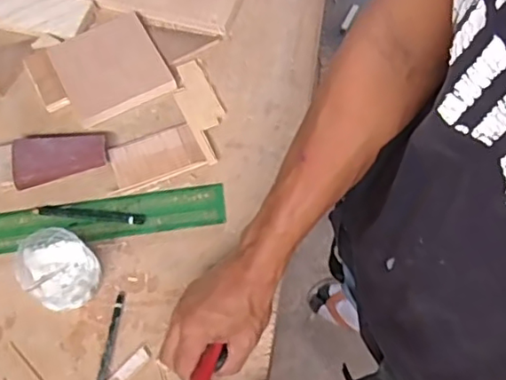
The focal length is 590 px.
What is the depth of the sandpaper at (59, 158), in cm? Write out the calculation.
Edges: (11, 167), (107, 140)
Physical size parallel to the image plane ≈ 11.1 cm
Apparent size = √((107 − 11)² + (167 − 140)²) = 100 px
Distance from the camera = focal length × physical size ÷ apparent size = 590 × 11.1 ÷ 100 = 65.5 cm
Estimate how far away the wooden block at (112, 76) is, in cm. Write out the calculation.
Edges: (64, 91), (157, 48)
Physical size parallel to the image plane ≈ 12.2 cm
Apparent size = √((157 − 64)² + (91 − 48)²) = 102 px
Distance from the camera = focal length × physical size ÷ apparent size = 590 × 12.2 ÷ 102 = 70.6 cm
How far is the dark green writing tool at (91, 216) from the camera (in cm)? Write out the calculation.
Edges: (37, 208), (145, 220)
Physical size parallel to the image plane ≈ 11.7 cm
Apparent size = √((145 − 37)² + (220 − 208)²) = 109 px
Distance from the camera = focal length × physical size ÷ apparent size = 590 × 11.7 ÷ 109 = 63.3 cm
